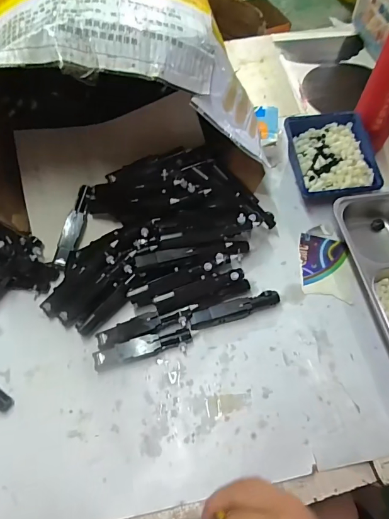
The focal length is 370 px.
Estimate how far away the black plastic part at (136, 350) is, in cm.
45.1
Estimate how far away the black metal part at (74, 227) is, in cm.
51.4
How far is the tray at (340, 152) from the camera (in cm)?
55.5
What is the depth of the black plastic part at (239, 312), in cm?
47.2
